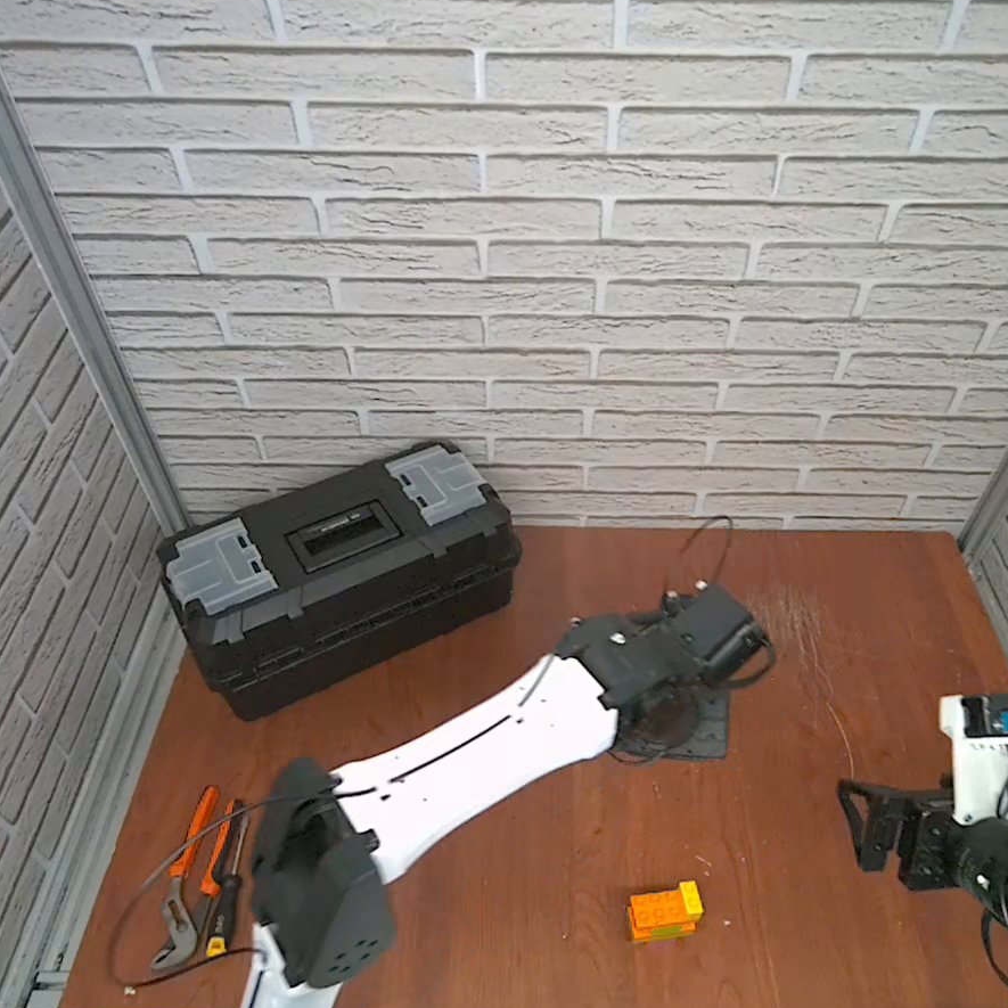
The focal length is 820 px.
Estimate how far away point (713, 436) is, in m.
1.140
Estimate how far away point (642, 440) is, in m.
1.143
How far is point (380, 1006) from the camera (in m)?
0.824
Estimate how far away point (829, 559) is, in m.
1.222
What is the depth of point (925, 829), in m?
0.579
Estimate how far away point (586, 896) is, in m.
0.897
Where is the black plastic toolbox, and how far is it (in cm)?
(409, 555), 98.0 cm
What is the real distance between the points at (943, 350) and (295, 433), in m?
0.849
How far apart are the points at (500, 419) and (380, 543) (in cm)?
26.4
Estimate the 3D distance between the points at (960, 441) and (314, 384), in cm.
87.6
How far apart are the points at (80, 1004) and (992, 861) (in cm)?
83.6
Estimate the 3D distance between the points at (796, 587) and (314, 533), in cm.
66.7
